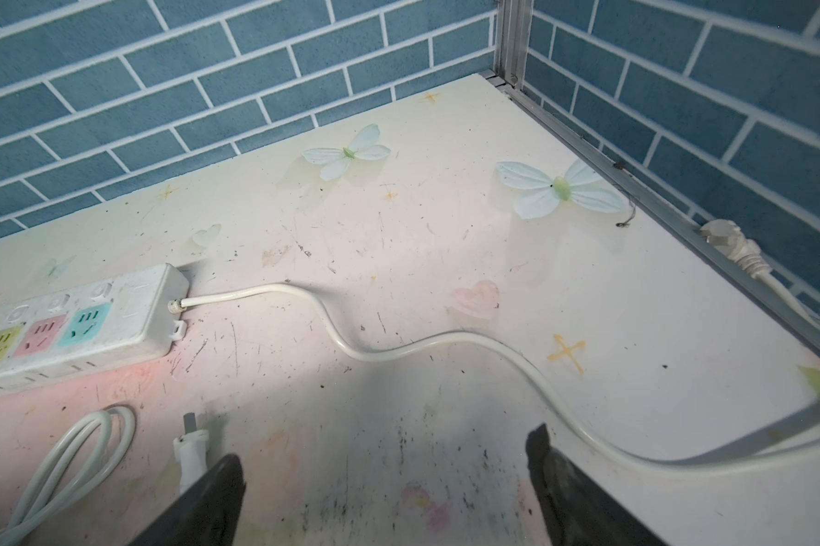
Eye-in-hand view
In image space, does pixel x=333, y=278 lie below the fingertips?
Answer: No.
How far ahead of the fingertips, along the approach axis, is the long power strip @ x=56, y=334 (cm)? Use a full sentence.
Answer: The approach depth from the fingertips to the long power strip @ x=56, y=334 is about 15.2cm.
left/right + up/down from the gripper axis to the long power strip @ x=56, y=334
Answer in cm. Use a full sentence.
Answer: Aligning the claw with the long power strip @ x=56, y=334 in the end effector's frame takes 27.7cm to the left and 6.2cm down.
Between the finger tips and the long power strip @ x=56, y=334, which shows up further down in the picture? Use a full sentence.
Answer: The finger tips are further down in the picture.
